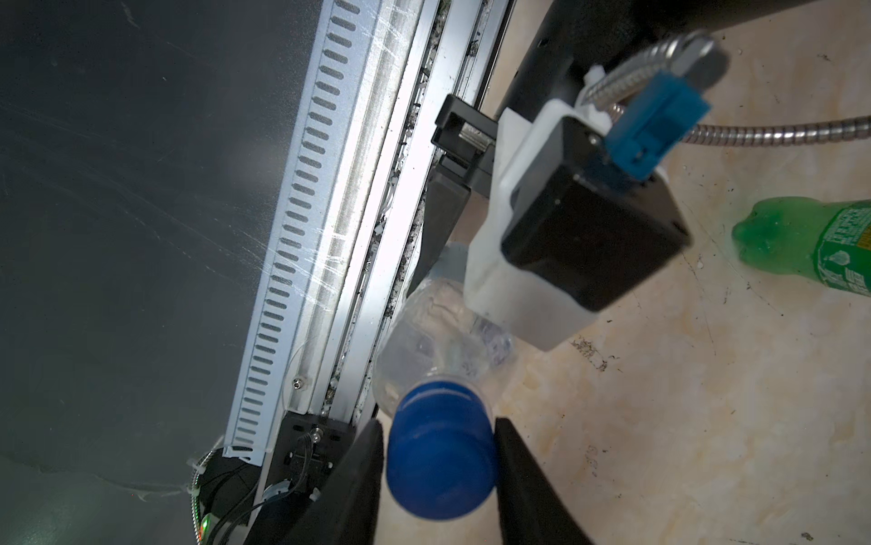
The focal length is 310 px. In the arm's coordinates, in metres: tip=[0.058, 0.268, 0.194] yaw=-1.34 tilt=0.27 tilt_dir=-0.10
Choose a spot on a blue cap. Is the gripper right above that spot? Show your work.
Blue cap: pixel (441, 464)
Spot straight below the gripper: (440, 442)
Error right in the picture ≈ -0.001 m
Error up in the picture ≈ 0.005 m (measured in the arm's xy plane; from this camera angle, the point appears below the landing spot)
Picture right, in the arm's axes = (cos(yaw), sin(yaw)) = (cos(-1.34), sin(-1.34)) = (0.229, -0.973)
Picture up, in the arm's axes = (-sin(yaw), cos(yaw)) = (0.973, 0.229)
Move = error right × picture right + error up × picture up = -0.001 × (0.229, -0.973) + 0.005 × (0.973, 0.229) = (0.005, 0.002) m
Target = tip + move = (0.058, 0.268) + (0.005, 0.002) = (0.063, 0.270) m
Distance to move = √(0.005² + 0.002²) = 0.005 m
Lined up (within 0.02 m)? 0.005 < 0.02, so yes
